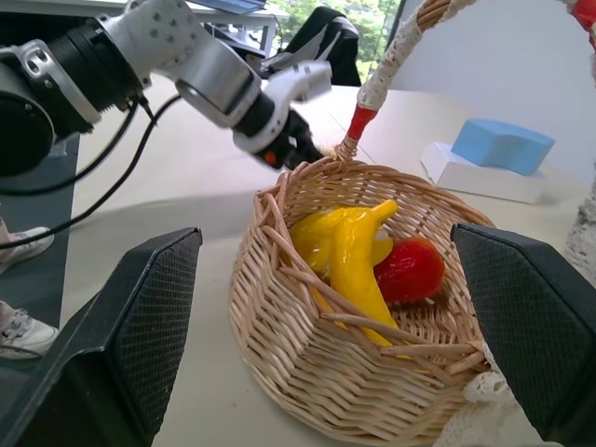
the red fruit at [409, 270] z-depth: 0.284 m
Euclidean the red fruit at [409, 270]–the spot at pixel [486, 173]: 0.314 m
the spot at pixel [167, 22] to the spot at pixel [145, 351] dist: 0.251 m
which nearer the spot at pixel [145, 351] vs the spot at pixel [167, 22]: The spot at pixel [145, 351]
